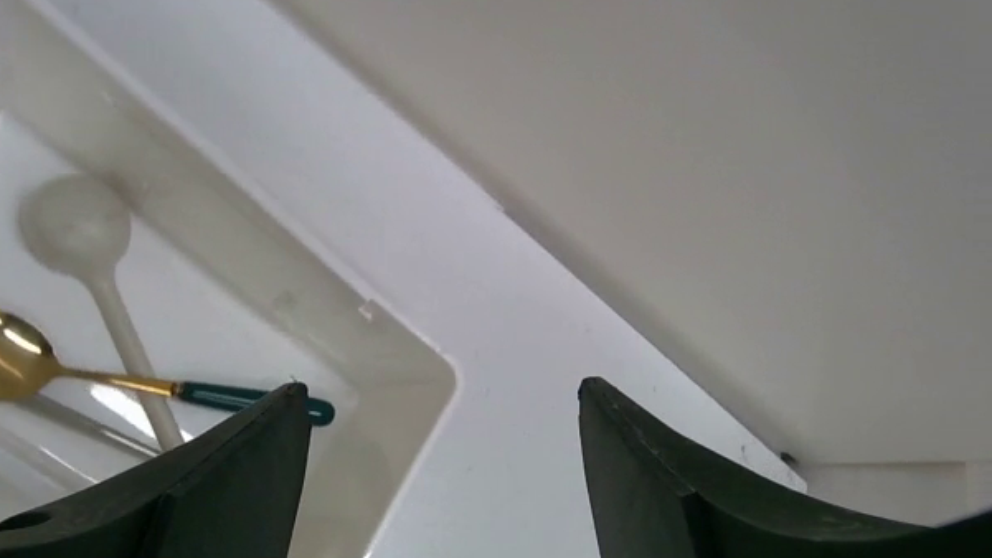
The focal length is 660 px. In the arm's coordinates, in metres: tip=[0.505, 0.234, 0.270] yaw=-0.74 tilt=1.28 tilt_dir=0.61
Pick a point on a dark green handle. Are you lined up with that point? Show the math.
Dark green handle: pixel (223, 397)
Where the gripper would land, going straight down: (191, 472)
Gap right in the picture ≈ 0.009 m
Gap up in the picture ≈ 0.038 m
Picture right, in the arm's axes = (cos(yaw), sin(yaw)) = (cos(-0.74), sin(-0.74)) = (0.738, -0.674)
Picture up, in the arm's axes = (-sin(yaw), cos(yaw)) = (0.674, 0.738)
Move = gap right * picture right + gap up * picture up = 0.009 * (0.738, -0.674) + 0.038 * (0.674, 0.738) = (0.032, 0.022) m
Goal = tip + move = (0.505, 0.234) + (0.032, 0.022) = (0.537, 0.256) m
Length of the move = sqrt(0.032^2 + 0.022^2) = 0.039 m
Lined up (within 0.02 m)? 0.039 >= 0.02, so no
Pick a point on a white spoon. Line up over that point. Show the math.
White spoon: pixel (73, 218)
Where the gripper would land, going straight down: (191, 472)
Gap right in the picture ≈ -0.074 m
Gap up in the picture ≈ 0.110 m
Picture right, in the arm's axes = (cos(yaw), sin(yaw)) = (cos(-0.74), sin(-0.74)) = (0.738, -0.674)
Picture up, in the arm's axes = (-sin(yaw), cos(yaw)) = (0.674, 0.738)
Move = gap right * picture right + gap up * picture up = -0.074 * (0.738, -0.674) + 0.110 * (0.674, 0.738) = (0.020, 0.131) m
Goal = tip + move = (0.505, 0.234) + (0.020, 0.131) = (0.525, 0.365) m
Length of the move = sqrt(0.020^2 + 0.131^2) = 0.133 m
Already lined up (within 0.02 m)? 0.133 >= 0.02, so no
